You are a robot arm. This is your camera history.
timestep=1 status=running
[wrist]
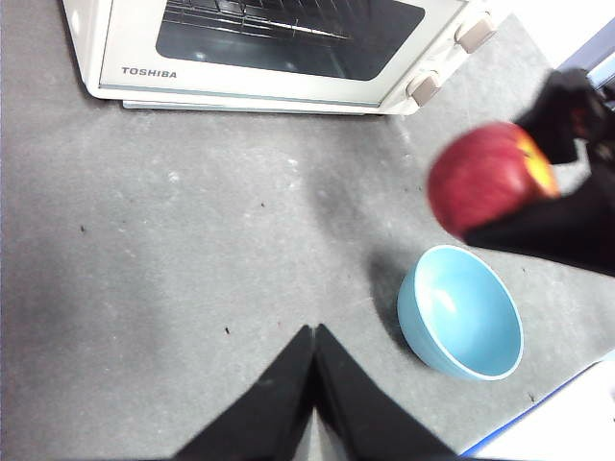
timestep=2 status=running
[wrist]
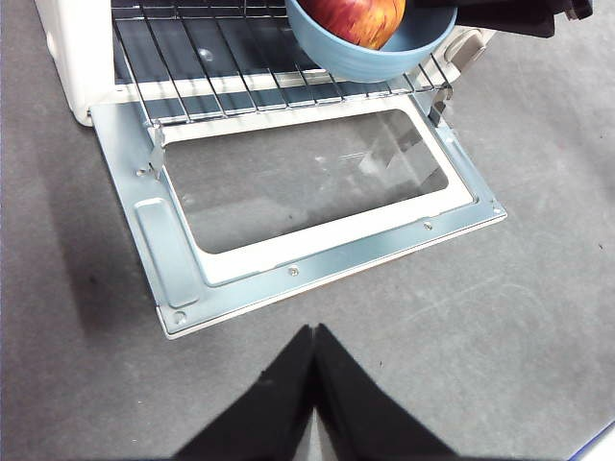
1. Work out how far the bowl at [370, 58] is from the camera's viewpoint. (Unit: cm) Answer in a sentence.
Its depth is about 28.2 centimeters.
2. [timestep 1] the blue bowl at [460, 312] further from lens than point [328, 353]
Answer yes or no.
yes
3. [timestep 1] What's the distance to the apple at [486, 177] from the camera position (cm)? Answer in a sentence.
The apple at [486, 177] sits about 25.5 centimeters away.
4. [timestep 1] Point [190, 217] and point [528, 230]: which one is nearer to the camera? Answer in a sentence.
Point [528, 230] is in front.
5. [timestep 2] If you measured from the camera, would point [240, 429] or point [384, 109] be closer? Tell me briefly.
Should be point [240, 429].
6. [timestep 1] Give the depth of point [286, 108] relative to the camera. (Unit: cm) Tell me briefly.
Close to 43.7 centimeters.
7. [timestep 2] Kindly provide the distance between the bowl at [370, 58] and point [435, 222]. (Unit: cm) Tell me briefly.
13.8 centimeters
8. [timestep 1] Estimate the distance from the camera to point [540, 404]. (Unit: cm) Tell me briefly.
Around 44.7 centimeters.
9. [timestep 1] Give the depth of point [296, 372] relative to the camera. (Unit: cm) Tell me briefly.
9.2 centimeters from the camera.
